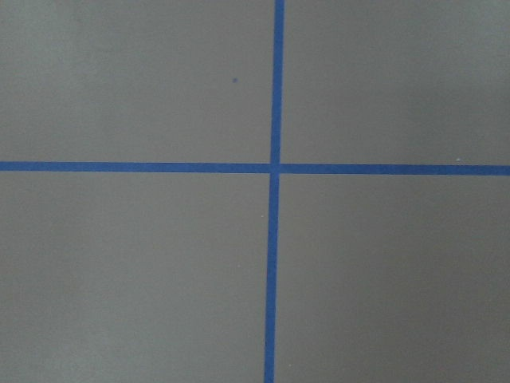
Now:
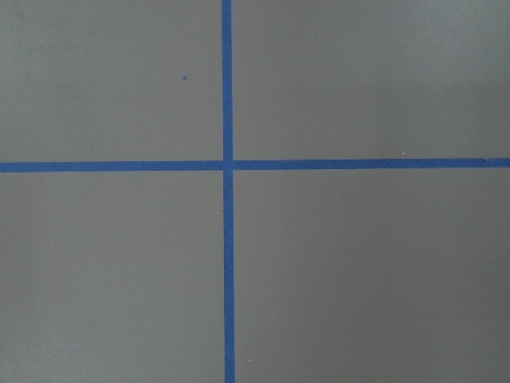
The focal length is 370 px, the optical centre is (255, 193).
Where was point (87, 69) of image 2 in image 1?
[140, 72]
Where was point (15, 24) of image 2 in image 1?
[74, 28]
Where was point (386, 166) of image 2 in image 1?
[438, 173]
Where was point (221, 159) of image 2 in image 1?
[268, 162]
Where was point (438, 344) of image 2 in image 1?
[490, 362]
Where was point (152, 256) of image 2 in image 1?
[197, 257]
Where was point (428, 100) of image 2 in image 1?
[484, 106]
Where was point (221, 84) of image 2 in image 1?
[270, 87]
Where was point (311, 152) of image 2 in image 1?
[360, 157]
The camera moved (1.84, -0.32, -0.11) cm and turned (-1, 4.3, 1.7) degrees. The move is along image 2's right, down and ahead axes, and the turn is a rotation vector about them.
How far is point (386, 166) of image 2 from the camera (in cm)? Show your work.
Same point in image 1: (438, 173)
Lens distortion: small
With the camera's turn undone = (438, 173) rotated by (1, -4.3, -1.7) degrees = (404, 162)
Parallax in x = 404 − 386 = 18 px
Pixels from centre = 404 − 255 = 149 px
Depth = (focal length × move right − pixels from centre × move ahead) ÷ parallax = (370 × 1.84 − 149 × (-0.11)) ÷ 18 = (680.8 − (-16.39)) ÷ 18 = 697.19 ÷ 18 = 38.7 cm
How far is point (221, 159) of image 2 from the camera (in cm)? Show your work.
Same point in image 1: (268, 162)
Lens distortion: small
With the camera's turn undone = (268, 162) rotated by (1, -4.3, -1.7) degrees = (239, 156)
Parallax in x = 239 − 221 = 18 px
Pixels from centre = 239 − 255 = -16 px
Depth = (focal length × move right − pixels from centre × move ahead) ÷ parallax = (370 × 1.84 − (-16) × (-0.11)) ÷ 18 = (680.8 − 1.76) ÷ 18 = 679.04 ÷ 18 = 37.7 cm
